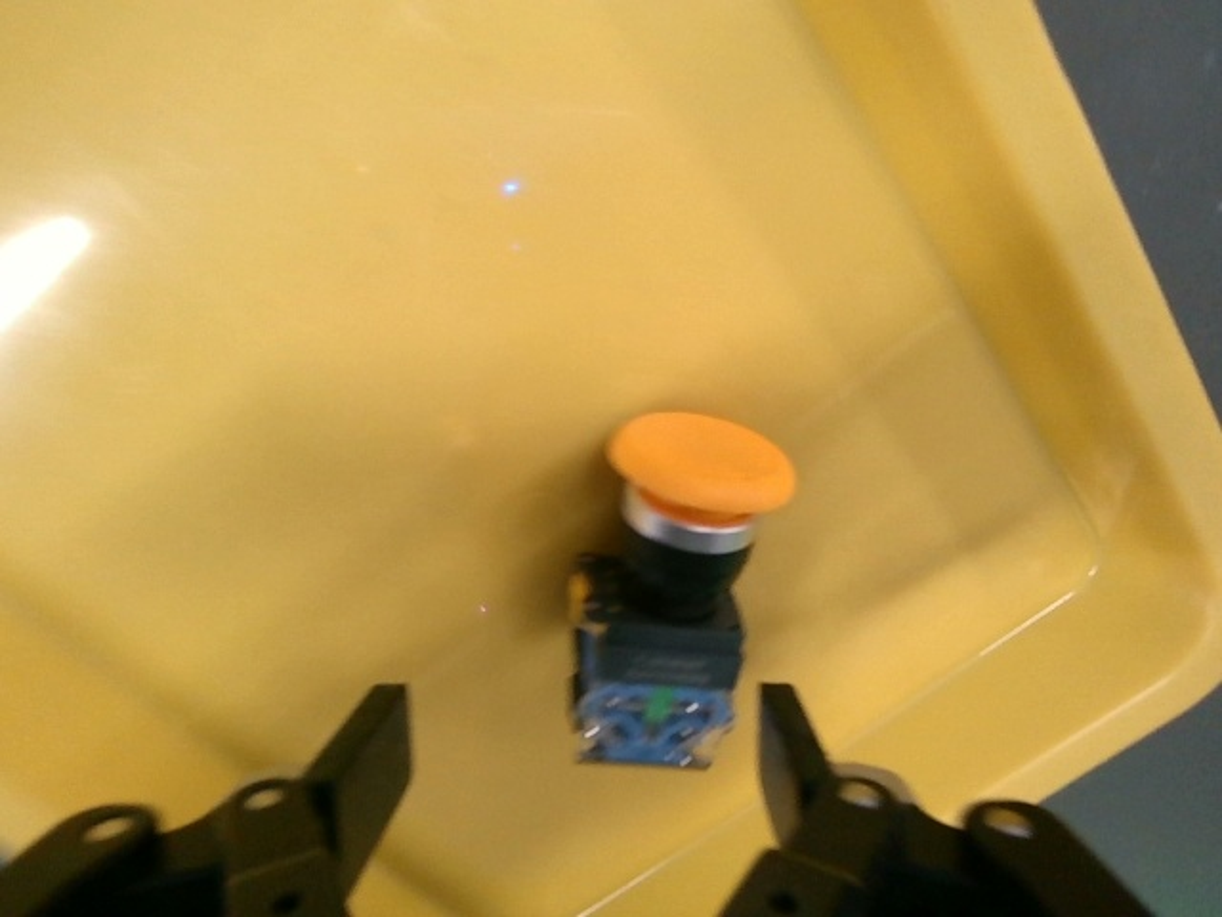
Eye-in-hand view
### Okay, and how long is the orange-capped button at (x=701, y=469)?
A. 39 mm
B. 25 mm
A

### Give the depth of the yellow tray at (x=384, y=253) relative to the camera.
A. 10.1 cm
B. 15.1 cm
B

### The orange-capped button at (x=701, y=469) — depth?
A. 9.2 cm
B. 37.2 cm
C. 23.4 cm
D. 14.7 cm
D

